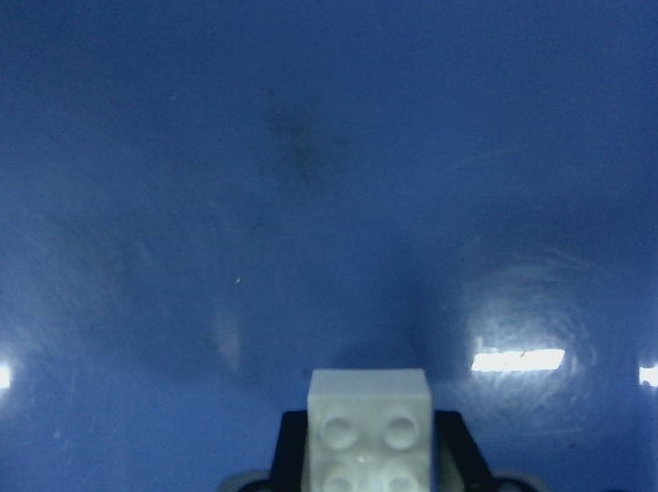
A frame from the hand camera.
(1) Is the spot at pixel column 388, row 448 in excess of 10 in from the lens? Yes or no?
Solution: No.
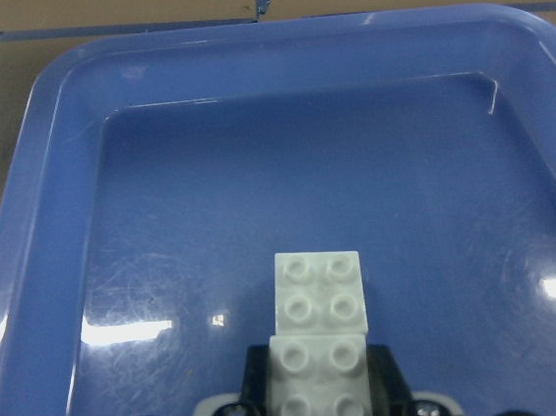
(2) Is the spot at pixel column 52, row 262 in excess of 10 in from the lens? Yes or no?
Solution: No.
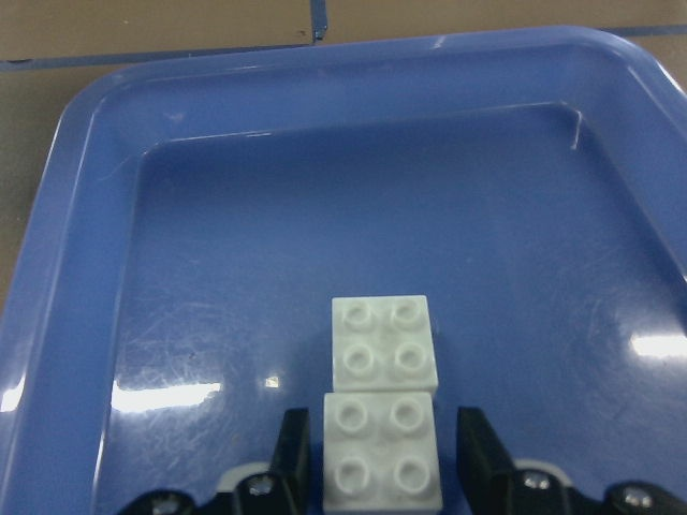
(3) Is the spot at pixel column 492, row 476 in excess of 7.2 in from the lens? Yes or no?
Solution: No.
